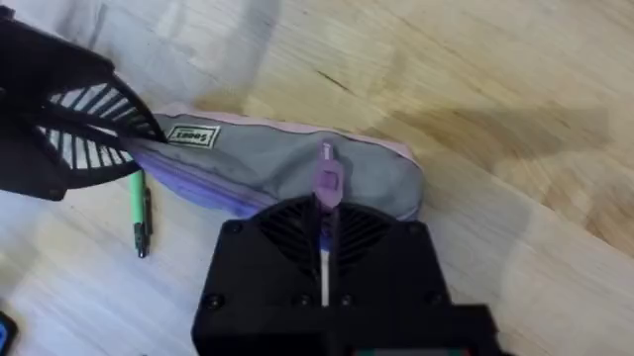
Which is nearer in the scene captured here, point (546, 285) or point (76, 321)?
point (546, 285)

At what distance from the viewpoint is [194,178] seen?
0.23 metres

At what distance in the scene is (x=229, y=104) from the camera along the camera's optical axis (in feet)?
1.02

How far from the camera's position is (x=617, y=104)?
0.833 ft

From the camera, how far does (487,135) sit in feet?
0.89

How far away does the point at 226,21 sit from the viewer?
0.30 metres

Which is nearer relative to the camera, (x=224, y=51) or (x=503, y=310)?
(x=503, y=310)

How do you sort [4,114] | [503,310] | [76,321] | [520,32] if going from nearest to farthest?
[4,114], [520,32], [503,310], [76,321]

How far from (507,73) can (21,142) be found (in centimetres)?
31.0

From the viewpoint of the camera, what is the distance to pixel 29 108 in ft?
0.63

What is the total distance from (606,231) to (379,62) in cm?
20.8

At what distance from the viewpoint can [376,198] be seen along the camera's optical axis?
0.22 metres

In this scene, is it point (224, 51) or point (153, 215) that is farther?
point (153, 215)

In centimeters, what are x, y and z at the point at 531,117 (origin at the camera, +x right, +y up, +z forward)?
(15.4, 4.1, 26.6)

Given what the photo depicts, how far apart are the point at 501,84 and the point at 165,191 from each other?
0.29 meters

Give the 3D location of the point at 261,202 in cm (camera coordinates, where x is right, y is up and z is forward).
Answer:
(-3.7, -1.8, 22.0)

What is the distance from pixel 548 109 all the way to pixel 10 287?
52.9 cm

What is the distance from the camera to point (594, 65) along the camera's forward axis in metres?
0.25

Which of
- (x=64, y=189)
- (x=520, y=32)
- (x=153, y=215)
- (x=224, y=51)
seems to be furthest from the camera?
(x=153, y=215)

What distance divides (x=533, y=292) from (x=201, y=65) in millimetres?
325

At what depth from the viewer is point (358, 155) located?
23.1 cm

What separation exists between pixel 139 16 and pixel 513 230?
14.17 inches

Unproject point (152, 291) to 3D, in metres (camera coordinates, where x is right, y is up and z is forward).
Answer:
(-0.161, -0.113, 0.343)
